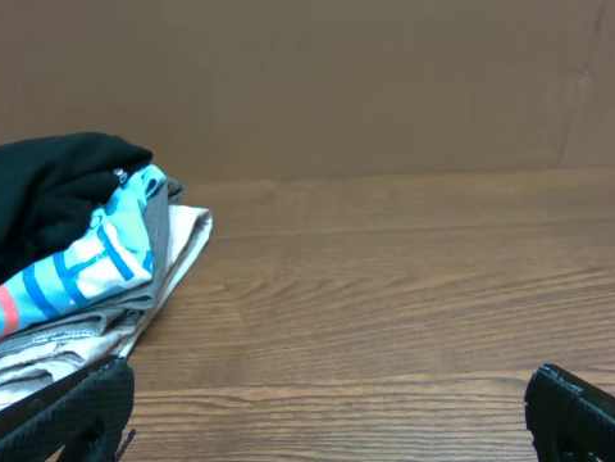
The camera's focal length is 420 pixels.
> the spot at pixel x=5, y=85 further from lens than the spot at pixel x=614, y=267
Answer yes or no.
yes
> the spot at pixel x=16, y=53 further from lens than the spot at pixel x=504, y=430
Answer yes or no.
yes
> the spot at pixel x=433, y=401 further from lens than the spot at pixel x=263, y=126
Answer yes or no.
no
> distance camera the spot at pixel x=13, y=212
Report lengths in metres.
0.33 m
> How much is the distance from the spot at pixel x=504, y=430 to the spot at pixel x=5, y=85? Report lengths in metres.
0.67 m
